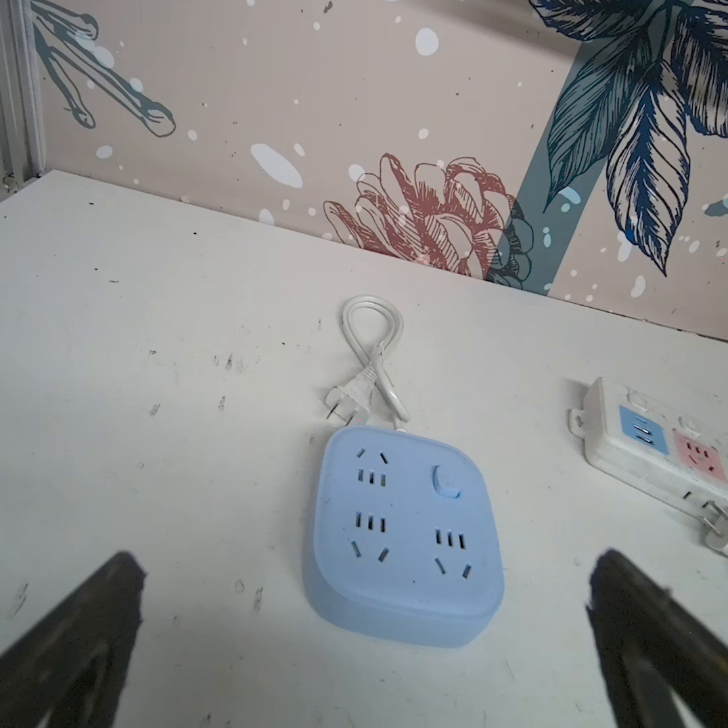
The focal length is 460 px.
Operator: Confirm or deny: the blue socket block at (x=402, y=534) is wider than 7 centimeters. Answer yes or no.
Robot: Yes
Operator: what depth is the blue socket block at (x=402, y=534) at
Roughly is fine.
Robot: 23 centimeters from the camera.
